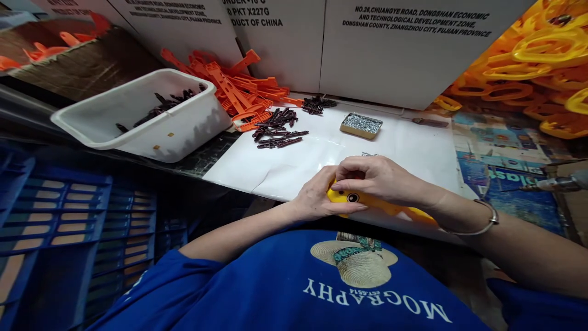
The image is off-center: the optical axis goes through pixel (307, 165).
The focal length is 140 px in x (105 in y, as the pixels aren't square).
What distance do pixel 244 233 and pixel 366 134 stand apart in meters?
0.370

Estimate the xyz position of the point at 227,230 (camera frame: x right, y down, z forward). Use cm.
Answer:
(-13.8, 14.8, 25.0)

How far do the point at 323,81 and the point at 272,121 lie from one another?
21.4 cm

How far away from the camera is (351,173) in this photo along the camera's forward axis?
217mm

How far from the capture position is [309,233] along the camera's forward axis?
25.0 centimetres

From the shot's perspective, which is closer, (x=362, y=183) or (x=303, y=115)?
(x=362, y=183)

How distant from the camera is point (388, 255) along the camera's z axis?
0.206m

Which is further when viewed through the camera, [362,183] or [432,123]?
[432,123]

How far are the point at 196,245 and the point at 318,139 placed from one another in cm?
35.4

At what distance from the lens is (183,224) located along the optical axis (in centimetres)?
54.8

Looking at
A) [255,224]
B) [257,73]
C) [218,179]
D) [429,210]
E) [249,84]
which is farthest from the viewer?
[257,73]

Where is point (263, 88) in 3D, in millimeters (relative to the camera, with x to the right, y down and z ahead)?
(-119, -278, 395)

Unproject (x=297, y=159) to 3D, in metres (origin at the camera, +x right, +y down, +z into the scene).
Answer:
(-0.023, -0.018, 0.333)

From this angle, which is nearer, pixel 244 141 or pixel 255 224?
pixel 255 224

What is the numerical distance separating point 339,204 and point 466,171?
327 mm

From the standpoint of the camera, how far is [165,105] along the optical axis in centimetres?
34.0

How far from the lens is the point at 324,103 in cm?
41.4

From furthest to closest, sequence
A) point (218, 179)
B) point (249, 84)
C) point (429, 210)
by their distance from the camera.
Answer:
point (249, 84) → point (218, 179) → point (429, 210)

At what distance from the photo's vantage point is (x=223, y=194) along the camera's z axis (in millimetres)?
635

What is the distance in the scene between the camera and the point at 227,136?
37.1 cm

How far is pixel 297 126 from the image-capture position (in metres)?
0.381

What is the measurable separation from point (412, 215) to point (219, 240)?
34.0 centimetres

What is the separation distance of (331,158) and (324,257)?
233 millimetres
